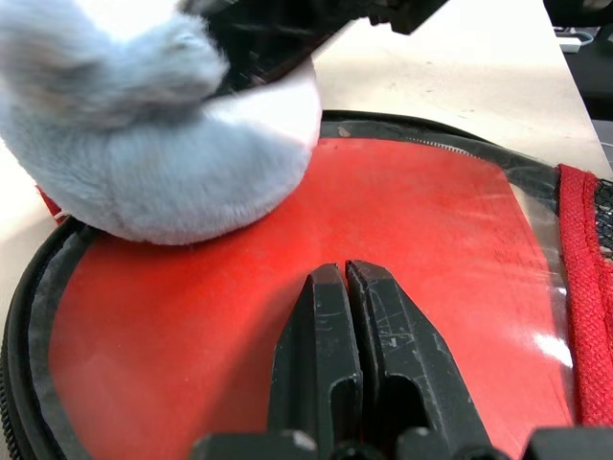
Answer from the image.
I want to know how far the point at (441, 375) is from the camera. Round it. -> Roughly 0.06 meters from the viewpoint.
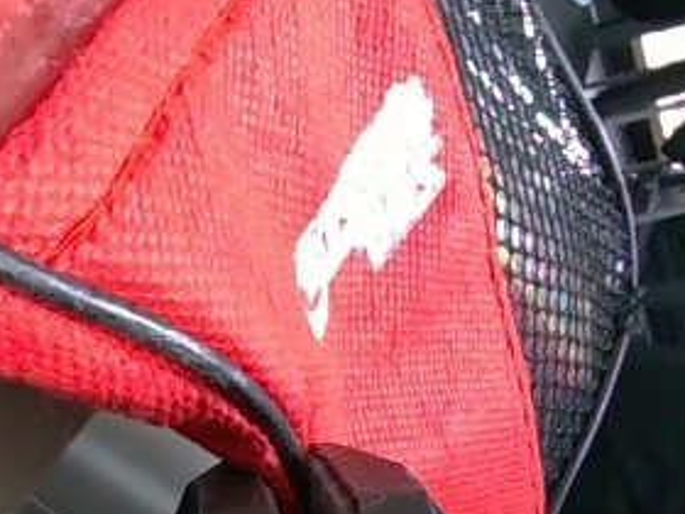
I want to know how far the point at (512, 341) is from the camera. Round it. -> Roughly 0.18 meters from the viewpoint.
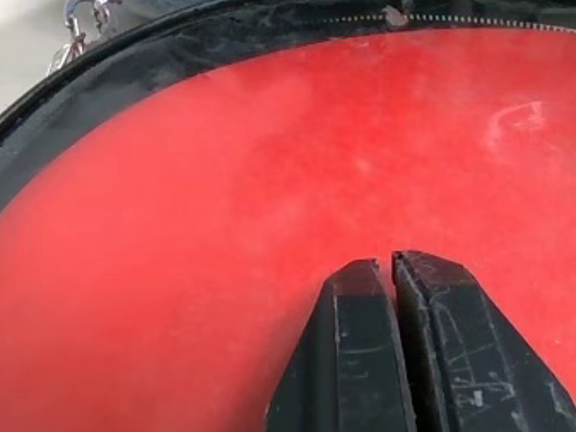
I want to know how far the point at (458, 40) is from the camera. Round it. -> Roughly 0.15 meters from the viewpoint.
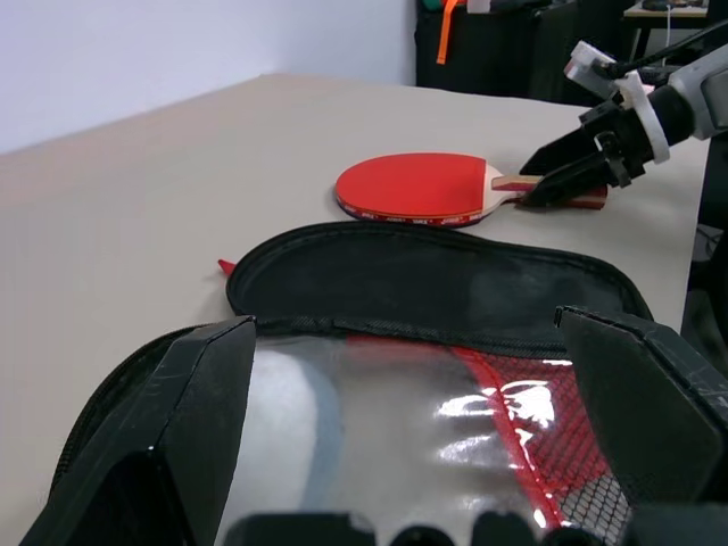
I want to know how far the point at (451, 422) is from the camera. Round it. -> Roughly 0.19 meters from the viewpoint.
